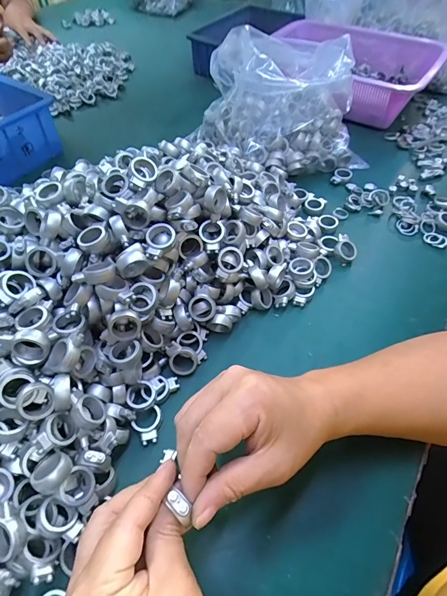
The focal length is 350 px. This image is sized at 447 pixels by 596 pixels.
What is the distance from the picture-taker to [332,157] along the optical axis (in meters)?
0.510

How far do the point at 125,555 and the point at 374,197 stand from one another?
469 mm

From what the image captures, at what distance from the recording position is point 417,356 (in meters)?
0.278

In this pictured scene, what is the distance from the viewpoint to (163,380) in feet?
1.065

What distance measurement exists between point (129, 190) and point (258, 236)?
142 mm

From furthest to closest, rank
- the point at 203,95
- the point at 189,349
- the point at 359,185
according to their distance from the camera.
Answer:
the point at 203,95, the point at 359,185, the point at 189,349

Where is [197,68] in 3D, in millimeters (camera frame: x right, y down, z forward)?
(-55, -483, 742)

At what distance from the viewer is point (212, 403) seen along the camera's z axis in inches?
8.57

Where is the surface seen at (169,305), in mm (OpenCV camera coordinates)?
(-49, 7, 320)

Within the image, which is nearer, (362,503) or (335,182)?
(362,503)

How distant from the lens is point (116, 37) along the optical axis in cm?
94.5

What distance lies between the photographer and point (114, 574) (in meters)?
0.167

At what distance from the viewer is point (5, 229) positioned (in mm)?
322

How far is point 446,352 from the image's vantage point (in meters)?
0.277

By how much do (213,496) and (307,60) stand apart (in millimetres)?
557

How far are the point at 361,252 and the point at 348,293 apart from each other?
65mm

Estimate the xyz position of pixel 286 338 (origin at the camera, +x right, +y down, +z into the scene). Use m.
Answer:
(0.065, 0.042, 0.359)

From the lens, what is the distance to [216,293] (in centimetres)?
35.5

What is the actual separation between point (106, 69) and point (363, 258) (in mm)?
672

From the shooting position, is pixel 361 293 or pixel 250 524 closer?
pixel 250 524

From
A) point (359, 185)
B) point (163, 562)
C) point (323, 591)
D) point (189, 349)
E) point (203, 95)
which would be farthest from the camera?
point (203, 95)

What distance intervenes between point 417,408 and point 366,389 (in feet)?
0.132

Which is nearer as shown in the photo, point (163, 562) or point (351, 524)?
point (163, 562)
